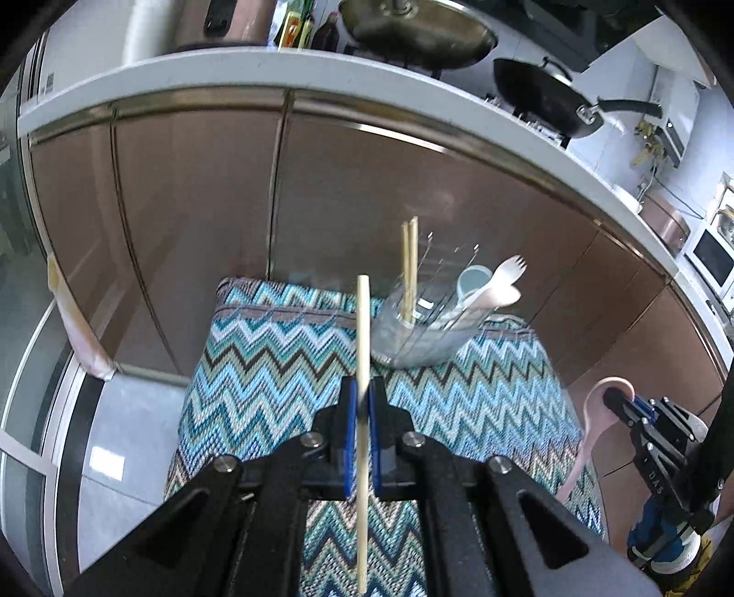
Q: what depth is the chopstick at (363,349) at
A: 0.131 m.
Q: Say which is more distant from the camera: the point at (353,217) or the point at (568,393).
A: The point at (568,393).
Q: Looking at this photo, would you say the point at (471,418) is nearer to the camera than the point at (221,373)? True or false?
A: False.
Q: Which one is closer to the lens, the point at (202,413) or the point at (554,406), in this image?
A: The point at (202,413).
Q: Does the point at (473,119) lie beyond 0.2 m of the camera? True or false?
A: True.
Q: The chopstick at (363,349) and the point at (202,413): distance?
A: 0.234 m.
